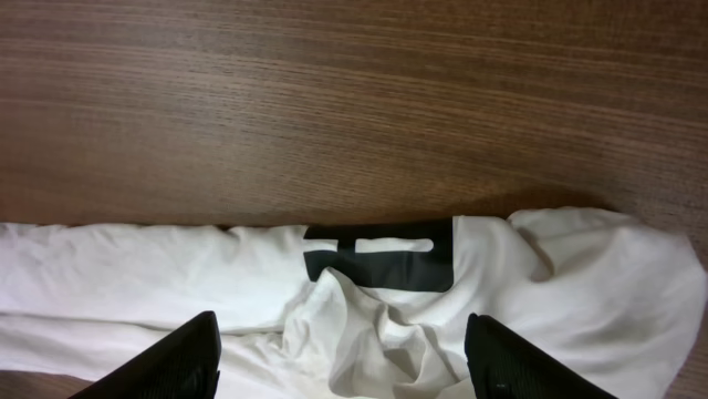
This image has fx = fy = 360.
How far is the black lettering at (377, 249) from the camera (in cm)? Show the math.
Physical span ≈ 3.6 cm
Edges: (377, 225), (378, 287)
Apparent span = √((378 − 377)² + (287 − 225)²) = 62 px
Depth = focal length × physical span / apparent span = 360 × 3.6 / 62 = 20.9 cm
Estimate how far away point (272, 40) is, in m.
0.21
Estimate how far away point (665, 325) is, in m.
0.18
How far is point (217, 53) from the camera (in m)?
0.22
